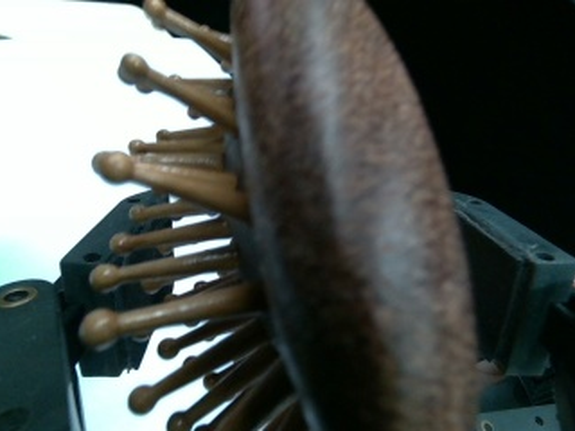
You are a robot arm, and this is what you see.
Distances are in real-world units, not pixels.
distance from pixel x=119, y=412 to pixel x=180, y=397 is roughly 3.8 centimeters
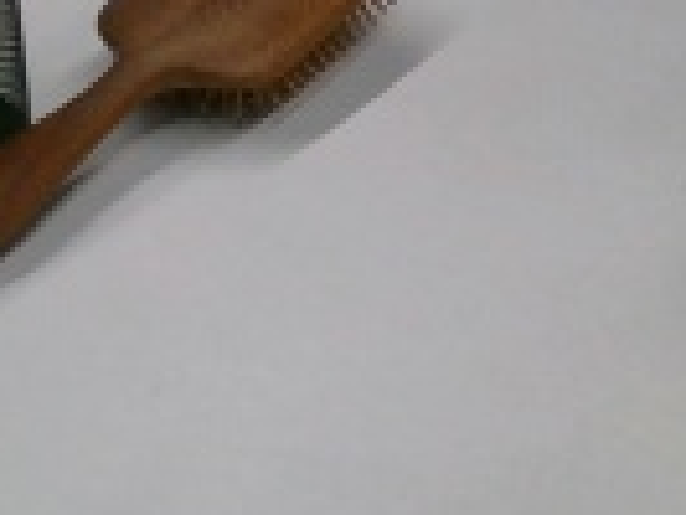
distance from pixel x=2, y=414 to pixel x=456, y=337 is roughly 12.9 centimeters
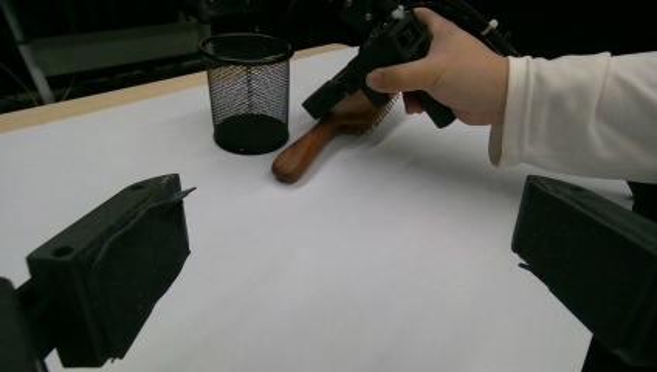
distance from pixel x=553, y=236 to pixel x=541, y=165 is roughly 25.7 centimeters
